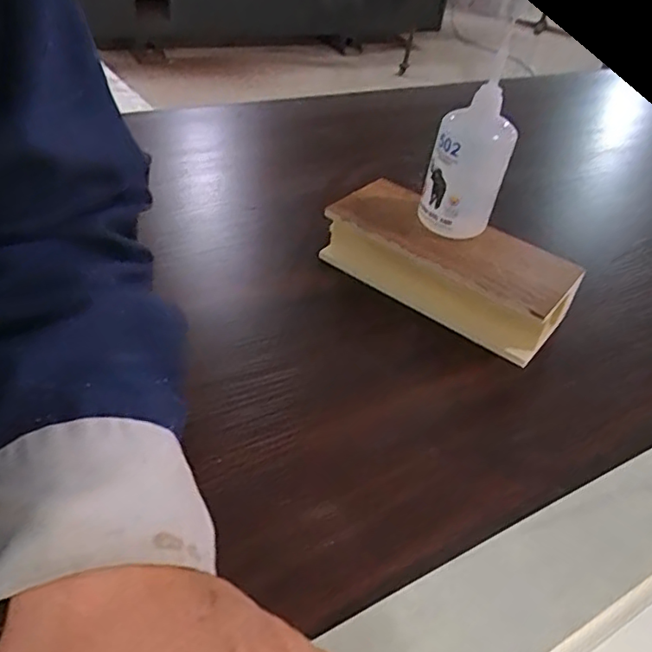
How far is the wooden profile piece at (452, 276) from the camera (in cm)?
42.2
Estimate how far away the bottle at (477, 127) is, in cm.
39.9
